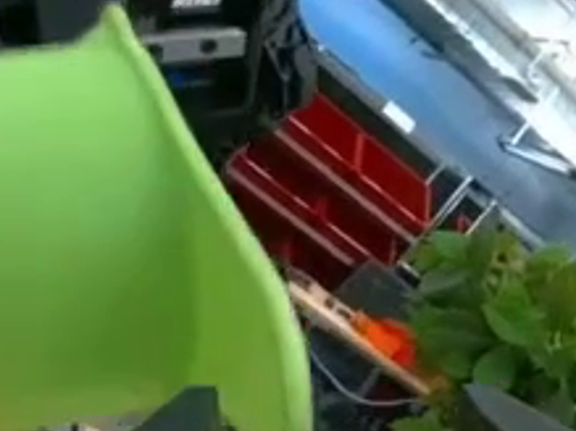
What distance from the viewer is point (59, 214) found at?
5.73 inches

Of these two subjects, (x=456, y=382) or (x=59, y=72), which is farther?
(x=456, y=382)

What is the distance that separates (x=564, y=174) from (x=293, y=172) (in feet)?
5.318

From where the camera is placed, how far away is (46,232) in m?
0.145

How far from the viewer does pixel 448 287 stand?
0.567 metres

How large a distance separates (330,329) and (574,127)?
2116 mm

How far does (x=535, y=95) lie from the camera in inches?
181.88

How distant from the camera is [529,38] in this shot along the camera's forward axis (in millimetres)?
4545

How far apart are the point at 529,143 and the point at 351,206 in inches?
45.29

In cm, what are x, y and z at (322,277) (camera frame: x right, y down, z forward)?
(15.9, 30.5, 413.7)

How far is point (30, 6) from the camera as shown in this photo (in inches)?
9.21

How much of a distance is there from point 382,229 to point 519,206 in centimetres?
93.5

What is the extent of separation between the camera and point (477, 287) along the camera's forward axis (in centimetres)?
55.1

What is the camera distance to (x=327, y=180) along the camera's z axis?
4.169 meters

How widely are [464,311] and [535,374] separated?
0.191 ft

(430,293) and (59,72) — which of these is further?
(430,293)

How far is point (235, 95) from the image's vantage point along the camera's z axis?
0.307 metres

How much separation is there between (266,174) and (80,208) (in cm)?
398.1

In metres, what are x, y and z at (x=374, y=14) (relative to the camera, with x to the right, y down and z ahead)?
(0.443, -1.037, 4.542)

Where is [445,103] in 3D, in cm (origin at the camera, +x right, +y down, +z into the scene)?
(83.2, -58.5, 463.4)
